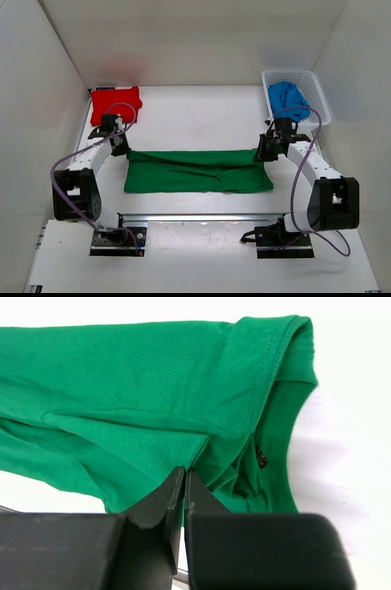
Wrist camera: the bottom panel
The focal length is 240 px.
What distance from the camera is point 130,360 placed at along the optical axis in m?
0.18

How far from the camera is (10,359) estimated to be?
222 mm

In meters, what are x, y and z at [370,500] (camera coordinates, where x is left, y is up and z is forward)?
(-0.137, -0.042, 0.185)

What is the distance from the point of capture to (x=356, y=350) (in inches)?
5.91

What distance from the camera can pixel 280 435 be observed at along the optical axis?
0.607 ft

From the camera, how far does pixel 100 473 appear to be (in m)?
0.27

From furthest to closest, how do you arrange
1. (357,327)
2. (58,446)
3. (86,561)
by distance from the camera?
(58,446) > (357,327) > (86,561)

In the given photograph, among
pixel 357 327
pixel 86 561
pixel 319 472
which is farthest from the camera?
pixel 319 472

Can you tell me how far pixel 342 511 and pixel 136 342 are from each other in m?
0.21

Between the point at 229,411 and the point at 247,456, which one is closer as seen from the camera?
the point at 229,411

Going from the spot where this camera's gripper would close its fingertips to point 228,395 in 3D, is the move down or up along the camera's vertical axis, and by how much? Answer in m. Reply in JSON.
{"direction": "up", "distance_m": 0.050}

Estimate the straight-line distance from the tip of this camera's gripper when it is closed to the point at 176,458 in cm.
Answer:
1.1

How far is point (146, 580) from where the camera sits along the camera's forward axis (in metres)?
0.06

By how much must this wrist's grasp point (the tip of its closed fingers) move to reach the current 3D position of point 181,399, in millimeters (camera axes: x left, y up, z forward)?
(4, 51, 22)

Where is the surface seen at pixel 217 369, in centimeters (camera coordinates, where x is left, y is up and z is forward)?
(-1.4, 5.2, 15.9)

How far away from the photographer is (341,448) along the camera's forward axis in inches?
6.99

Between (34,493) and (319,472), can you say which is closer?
(319,472)

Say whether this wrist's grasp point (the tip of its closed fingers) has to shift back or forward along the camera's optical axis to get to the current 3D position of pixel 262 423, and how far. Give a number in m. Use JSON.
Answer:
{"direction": "forward", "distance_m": 0.035}

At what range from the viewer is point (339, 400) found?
165mm

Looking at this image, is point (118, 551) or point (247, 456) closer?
point (118, 551)

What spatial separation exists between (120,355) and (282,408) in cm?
13.1

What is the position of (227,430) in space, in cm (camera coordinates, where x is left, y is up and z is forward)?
(-2.1, 1.1, 15.5)

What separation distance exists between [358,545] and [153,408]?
8.19 inches

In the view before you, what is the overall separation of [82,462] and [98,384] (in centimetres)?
10.4

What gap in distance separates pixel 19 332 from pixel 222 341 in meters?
0.19

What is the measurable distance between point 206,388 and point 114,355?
0.08 meters

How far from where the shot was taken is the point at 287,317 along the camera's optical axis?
0.465 feet
